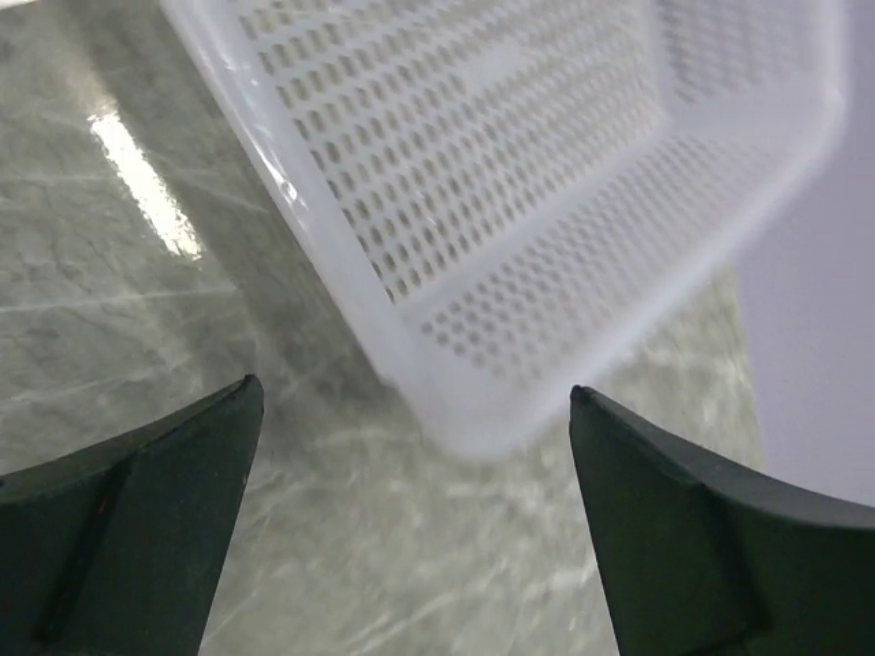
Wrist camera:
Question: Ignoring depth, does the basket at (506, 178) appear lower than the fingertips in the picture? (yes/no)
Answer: No

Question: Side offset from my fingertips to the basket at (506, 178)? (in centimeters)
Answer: 4.7 to the right

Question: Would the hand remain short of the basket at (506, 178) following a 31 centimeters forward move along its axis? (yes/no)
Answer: No

